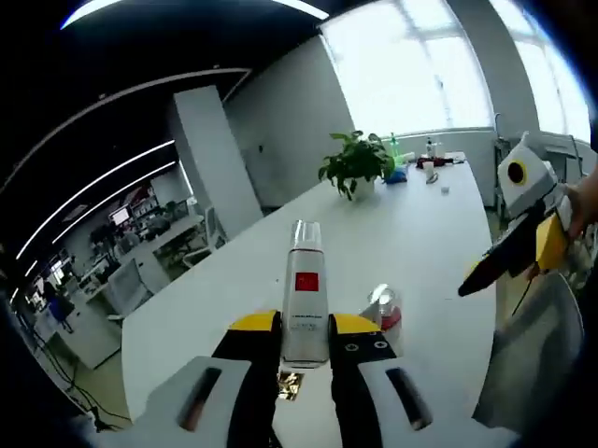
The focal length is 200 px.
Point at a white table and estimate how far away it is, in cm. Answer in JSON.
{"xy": [411, 233], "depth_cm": 58.9}
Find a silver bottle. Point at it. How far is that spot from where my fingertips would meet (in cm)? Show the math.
Where the fingertips would meet: at (298, 300), depth ≈ 12.4 cm
Silver bottle: at (305, 303), depth ≈ 10.2 cm
Ahead = object depth − fingertip depth = 10.2 − 12.4 = -2.2 cm
Right of the fingertips ≈ 0.4 cm
Down from the fingertips ≈ -0.7 cm
Total distance = √(ahead² + right² + down²) = √((-2.2)² + 0.4² + (-0.7)²) = 2.3 cm
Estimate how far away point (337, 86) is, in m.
2.066
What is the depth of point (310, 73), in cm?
215.5
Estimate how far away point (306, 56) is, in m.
2.032
